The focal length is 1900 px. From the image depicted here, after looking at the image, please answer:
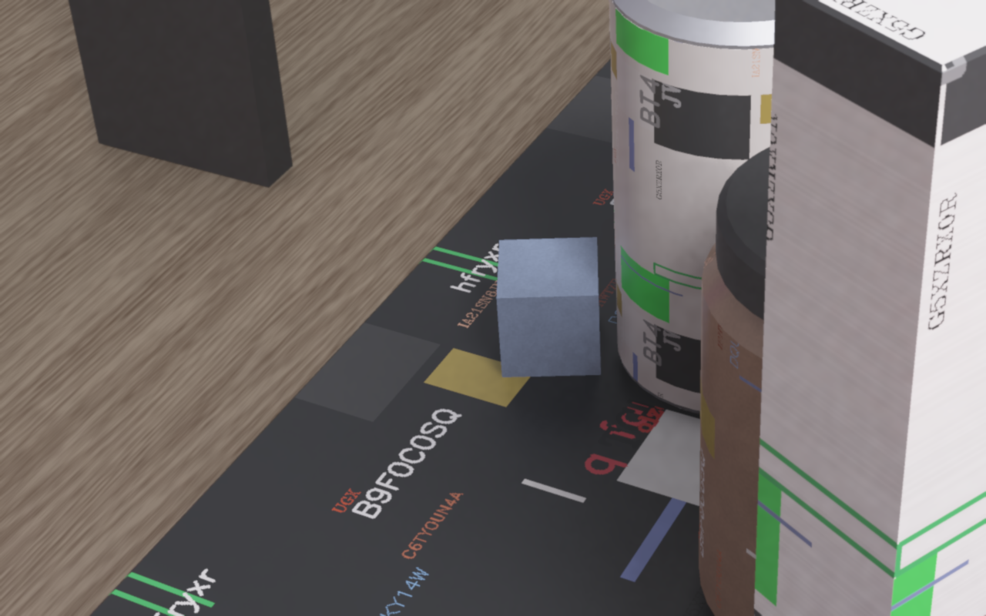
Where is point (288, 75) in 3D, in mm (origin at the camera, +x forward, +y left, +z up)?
(2394, 257, 292)

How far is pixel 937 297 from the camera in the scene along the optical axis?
0.30 meters

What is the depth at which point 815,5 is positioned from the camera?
0.29m

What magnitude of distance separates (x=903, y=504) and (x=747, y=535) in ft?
0.35

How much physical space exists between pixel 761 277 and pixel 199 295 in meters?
1.68

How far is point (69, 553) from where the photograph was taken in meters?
1.72

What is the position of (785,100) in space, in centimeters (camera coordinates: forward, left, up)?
(30.2, -4.6, 3.3)

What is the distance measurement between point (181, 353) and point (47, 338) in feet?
0.49

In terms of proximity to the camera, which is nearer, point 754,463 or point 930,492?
point 930,492

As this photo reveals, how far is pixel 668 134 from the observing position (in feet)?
1.54

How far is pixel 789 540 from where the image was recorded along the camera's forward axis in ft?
1.16

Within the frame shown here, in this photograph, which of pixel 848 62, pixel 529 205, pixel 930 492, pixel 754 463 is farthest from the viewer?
pixel 529 205

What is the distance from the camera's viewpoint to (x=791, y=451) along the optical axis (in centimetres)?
34.1

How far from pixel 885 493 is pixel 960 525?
2.1 cm

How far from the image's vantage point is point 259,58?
6.887ft

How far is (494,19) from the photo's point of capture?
8.142 feet

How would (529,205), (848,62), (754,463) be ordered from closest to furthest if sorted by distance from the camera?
1. (848,62)
2. (754,463)
3. (529,205)

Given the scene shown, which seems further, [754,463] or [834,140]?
[754,463]

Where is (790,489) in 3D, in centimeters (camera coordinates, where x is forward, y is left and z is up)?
(34.6, -5.4, -3.3)

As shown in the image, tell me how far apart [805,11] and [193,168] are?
6.510 ft

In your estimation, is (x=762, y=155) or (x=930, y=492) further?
(x=762, y=155)

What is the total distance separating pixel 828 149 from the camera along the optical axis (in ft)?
0.98

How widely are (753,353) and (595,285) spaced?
0.14 metres
